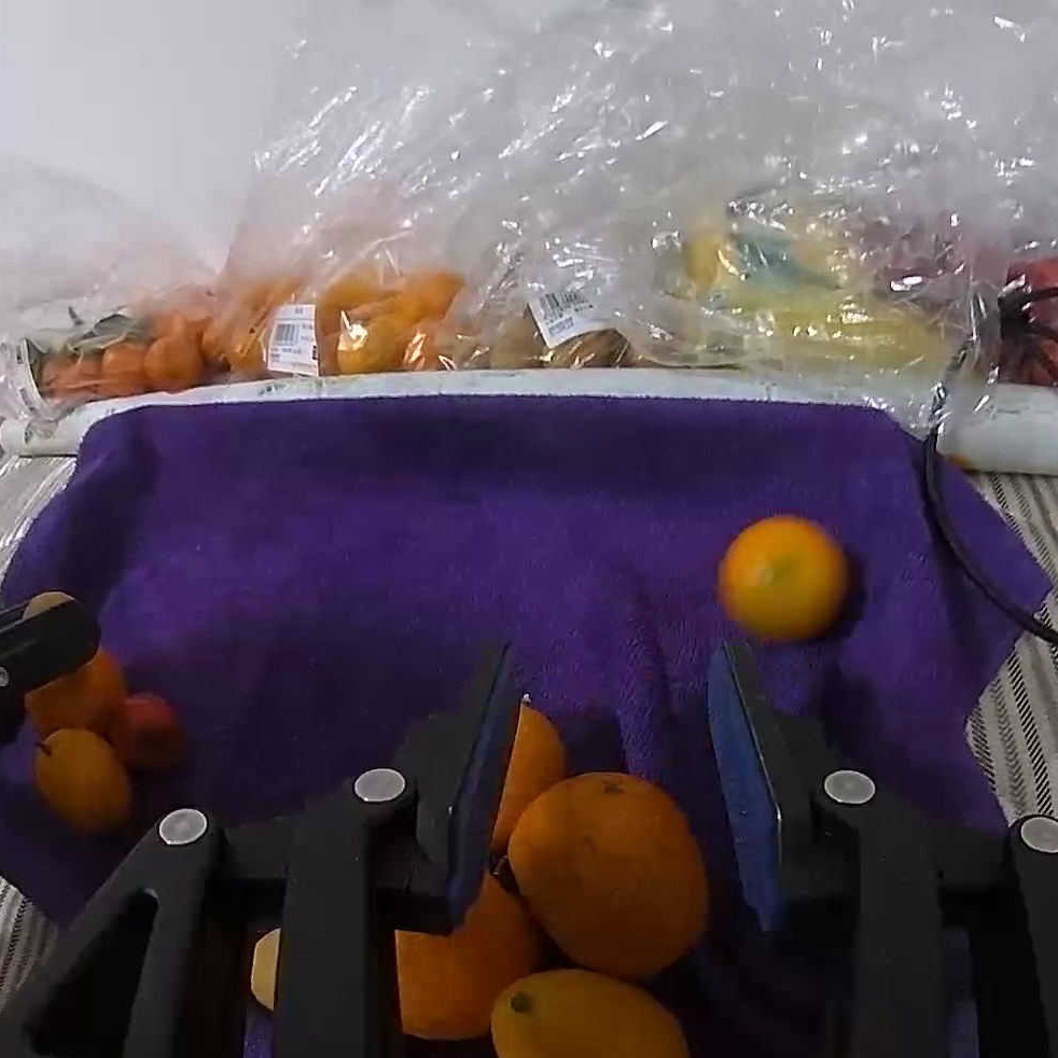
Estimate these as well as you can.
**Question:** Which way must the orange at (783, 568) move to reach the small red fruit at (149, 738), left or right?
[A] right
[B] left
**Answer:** [B]

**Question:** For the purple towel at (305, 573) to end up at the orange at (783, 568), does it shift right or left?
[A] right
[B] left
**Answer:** [A]

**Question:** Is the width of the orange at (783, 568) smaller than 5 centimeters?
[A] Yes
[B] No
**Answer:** [A]

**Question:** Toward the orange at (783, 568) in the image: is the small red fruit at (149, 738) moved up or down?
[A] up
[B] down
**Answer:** [A]

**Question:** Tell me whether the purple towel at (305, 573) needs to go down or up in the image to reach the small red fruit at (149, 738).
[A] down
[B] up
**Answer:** [A]

